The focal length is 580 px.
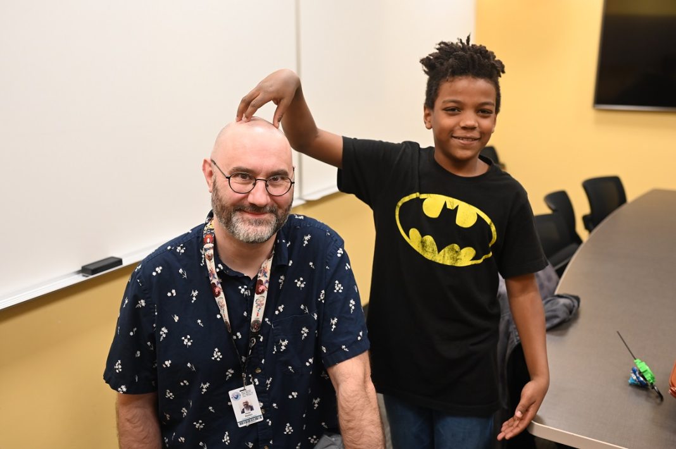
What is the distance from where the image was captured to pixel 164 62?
2.32 meters

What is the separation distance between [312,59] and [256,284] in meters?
2.16

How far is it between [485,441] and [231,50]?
6.50 feet

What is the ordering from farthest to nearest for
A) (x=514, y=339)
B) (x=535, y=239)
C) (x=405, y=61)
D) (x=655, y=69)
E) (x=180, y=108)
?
(x=655, y=69) > (x=405, y=61) > (x=180, y=108) > (x=514, y=339) > (x=535, y=239)

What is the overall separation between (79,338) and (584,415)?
1742 mm

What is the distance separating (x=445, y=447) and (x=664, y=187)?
448cm

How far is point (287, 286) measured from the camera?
143cm

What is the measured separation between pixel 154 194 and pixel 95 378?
0.76 m

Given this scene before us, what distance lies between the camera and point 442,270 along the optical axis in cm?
155

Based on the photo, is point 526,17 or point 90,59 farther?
point 526,17

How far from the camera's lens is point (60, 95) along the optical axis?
1.96m

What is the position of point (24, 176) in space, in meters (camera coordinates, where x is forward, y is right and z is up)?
(1.89, -1.03, 0.16)

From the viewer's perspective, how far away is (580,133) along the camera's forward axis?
5473mm

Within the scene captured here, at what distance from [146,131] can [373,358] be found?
4.23 ft

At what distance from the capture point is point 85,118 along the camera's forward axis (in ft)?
6.72

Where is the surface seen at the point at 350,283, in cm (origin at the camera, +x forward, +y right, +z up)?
(149, 3, -15)

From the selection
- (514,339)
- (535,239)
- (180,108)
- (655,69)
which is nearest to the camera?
(535,239)

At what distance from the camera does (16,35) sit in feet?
5.95

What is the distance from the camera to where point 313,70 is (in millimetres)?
3289

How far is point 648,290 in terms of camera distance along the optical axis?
239cm

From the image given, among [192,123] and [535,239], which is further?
[192,123]

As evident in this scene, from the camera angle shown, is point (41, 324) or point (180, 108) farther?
point (180, 108)

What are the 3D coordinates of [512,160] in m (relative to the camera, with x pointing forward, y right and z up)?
(5.87, 1.77, 0.65)
